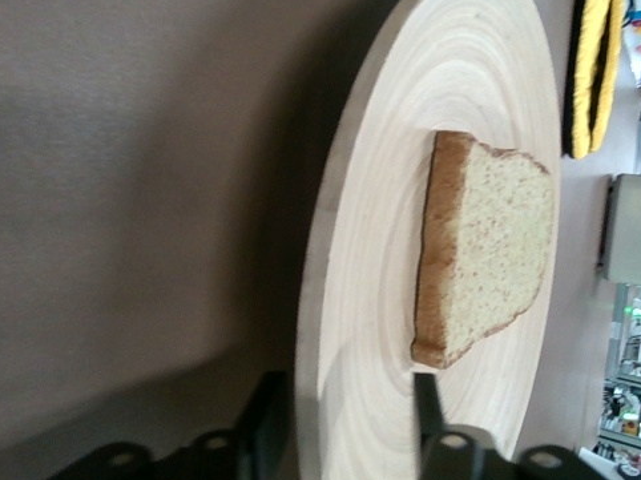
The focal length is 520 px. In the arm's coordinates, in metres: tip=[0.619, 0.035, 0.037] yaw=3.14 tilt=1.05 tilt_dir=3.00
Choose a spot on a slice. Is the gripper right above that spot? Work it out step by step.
Slice: pixel (491, 200)
Going straight down, the gripper lands at: (333, 416)
Error right in the image ≈ 0.141 m
Error up in the image ≈ 0.051 m
Image right, in the arm's axes = (cos(yaw), sin(yaw)) = (cos(3.14), sin(3.14)) = (-1.000, 0.002)
Image up, in the arm's axes = (-sin(yaw), cos(yaw)) = (-0.002, -1.000)
Move = error right · image right + error up · image up = 0.141 · (-1.000, 0.002) + 0.051 · (-0.002, -1.000) = (-0.141, -0.051) m
Goal = tip + move = (0.619, 0.035) + (-0.141, -0.051) = (0.478, -0.016) m
Length of the move = √((-0.141)² + (-0.051)²) = 0.150 m
Lined up (within 0.02 m)? 0.150 ≥ 0.02, so no
